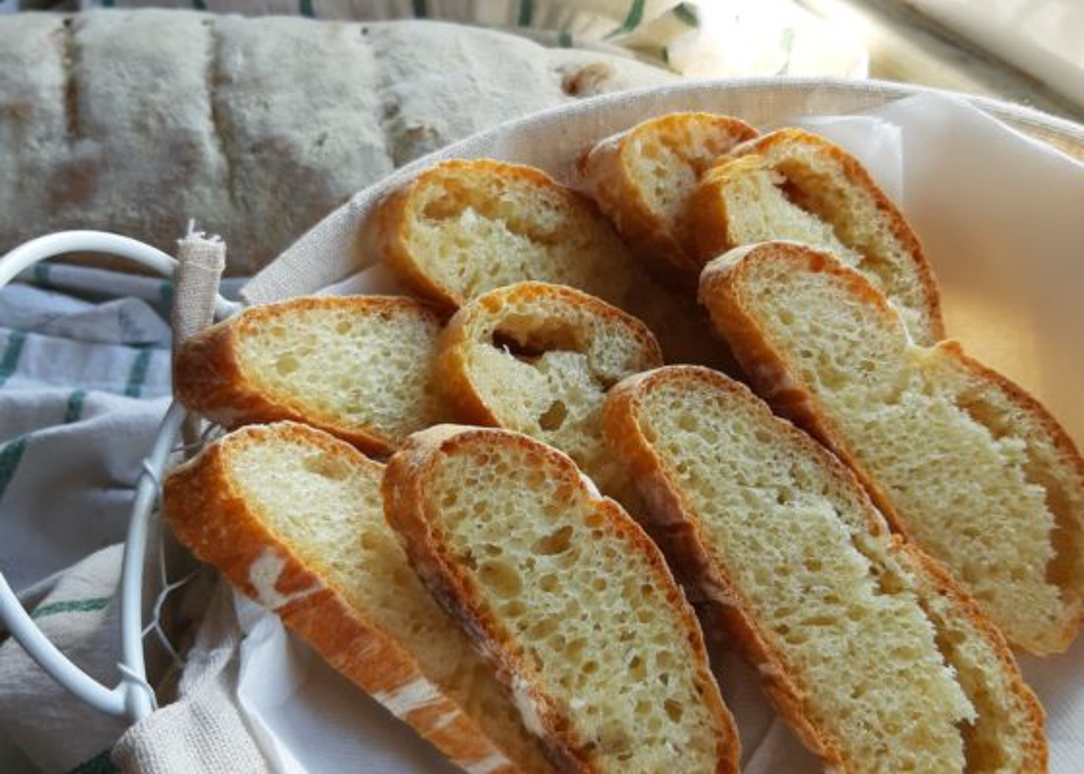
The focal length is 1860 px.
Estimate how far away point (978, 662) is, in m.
0.479
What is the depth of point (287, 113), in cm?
66.8
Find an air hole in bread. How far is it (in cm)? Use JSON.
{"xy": [535, 337], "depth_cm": 51.1}
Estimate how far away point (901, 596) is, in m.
0.481
